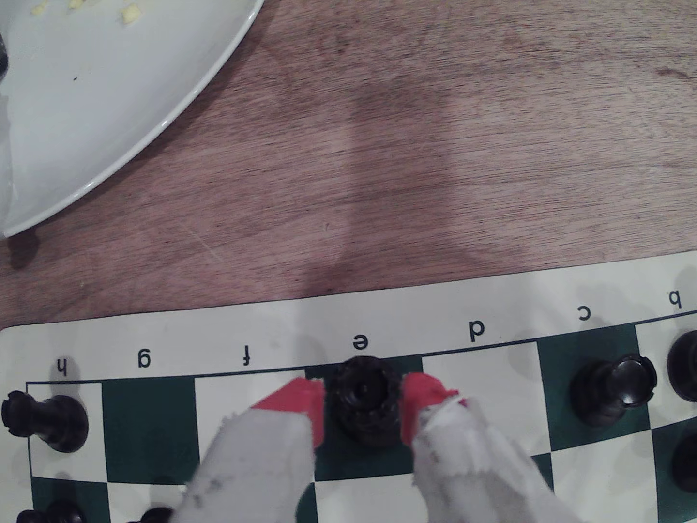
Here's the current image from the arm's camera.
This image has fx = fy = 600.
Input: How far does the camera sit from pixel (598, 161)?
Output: ~20.1 centimeters
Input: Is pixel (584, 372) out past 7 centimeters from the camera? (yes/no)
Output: Yes
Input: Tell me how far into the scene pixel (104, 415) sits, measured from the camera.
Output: ~18.8 centimeters
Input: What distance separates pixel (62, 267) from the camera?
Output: ~21.1 centimeters
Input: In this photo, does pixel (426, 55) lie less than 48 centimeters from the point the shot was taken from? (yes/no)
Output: Yes
